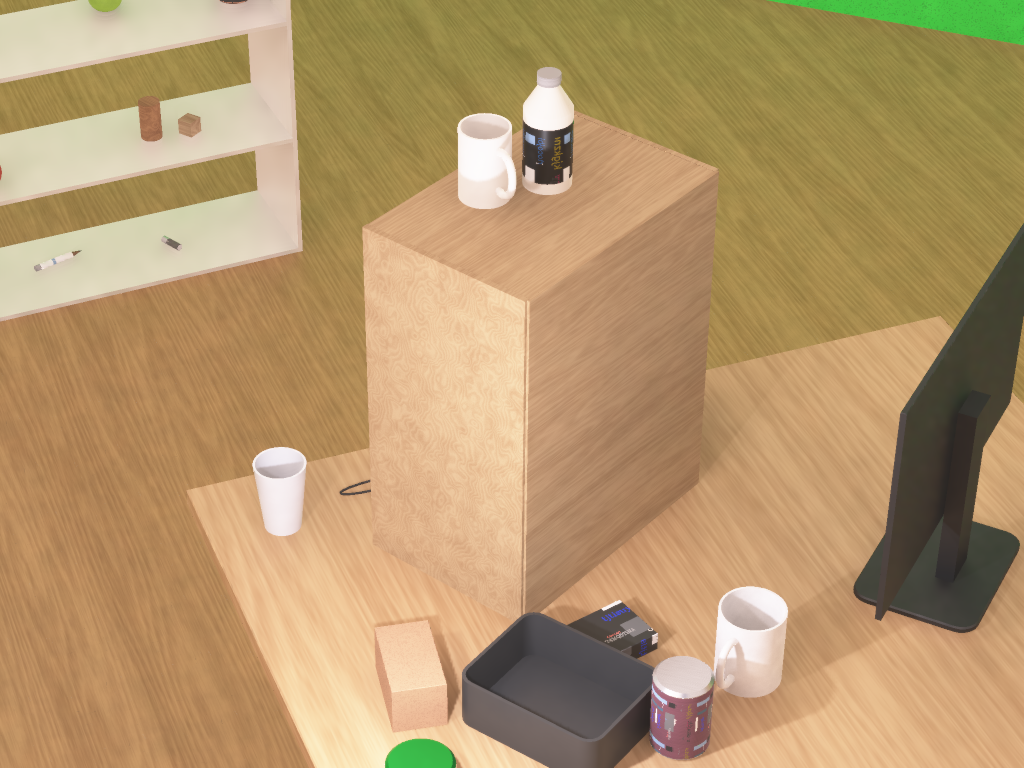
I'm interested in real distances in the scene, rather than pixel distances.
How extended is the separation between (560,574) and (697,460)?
305 millimetres

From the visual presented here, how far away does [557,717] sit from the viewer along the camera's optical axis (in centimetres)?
305.4

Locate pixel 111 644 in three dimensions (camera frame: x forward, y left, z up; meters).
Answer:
(4.183, 0.677, -0.440)

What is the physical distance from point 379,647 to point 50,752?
111.3cm

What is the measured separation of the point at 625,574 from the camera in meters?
3.279

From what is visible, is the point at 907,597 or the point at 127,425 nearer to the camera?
the point at 907,597

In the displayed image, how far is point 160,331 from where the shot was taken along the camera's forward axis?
4933 millimetres

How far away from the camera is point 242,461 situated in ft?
15.071

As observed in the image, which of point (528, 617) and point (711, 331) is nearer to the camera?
point (528, 617)

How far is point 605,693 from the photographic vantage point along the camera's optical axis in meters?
3.089

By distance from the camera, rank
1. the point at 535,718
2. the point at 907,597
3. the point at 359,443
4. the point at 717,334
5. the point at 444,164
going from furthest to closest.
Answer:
1. the point at 444,164
2. the point at 717,334
3. the point at 359,443
4. the point at 907,597
5. the point at 535,718

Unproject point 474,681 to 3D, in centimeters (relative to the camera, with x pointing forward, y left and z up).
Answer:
(305.2, 4.6, -36.7)

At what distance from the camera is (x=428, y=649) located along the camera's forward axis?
3056 millimetres

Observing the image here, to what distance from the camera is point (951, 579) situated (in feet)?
10.673

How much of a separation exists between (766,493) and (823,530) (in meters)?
0.107

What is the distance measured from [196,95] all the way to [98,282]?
446 millimetres

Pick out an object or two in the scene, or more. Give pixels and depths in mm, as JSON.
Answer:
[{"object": "mug", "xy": [750, 641], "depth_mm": 3035}, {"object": "bin", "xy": [558, 695], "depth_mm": 3085}]

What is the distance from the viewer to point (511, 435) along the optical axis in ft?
9.939
